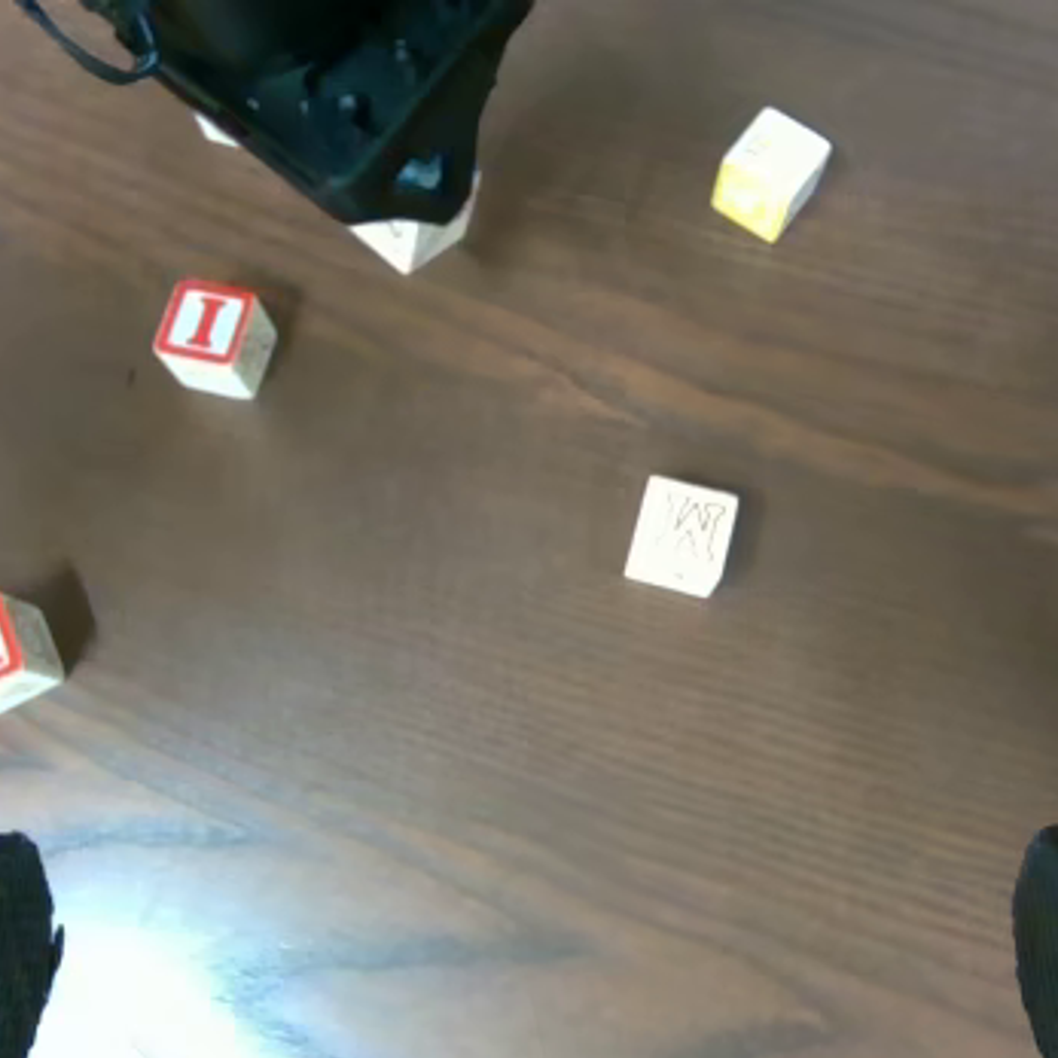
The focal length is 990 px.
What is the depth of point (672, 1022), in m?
0.312
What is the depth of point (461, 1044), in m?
0.312
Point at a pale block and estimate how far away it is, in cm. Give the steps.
Location: (687, 519)
Edge pixels: (670, 586), (695, 485)
Size in the image = sqrt((695 - 670)**2 + (586 - 485)**2) = 104 px
Actual size ~ 3.4 cm
Depth = focal length * actual size / size in the image = 990 * 3.4 / 104 = 32.4 cm
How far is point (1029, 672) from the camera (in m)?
0.338
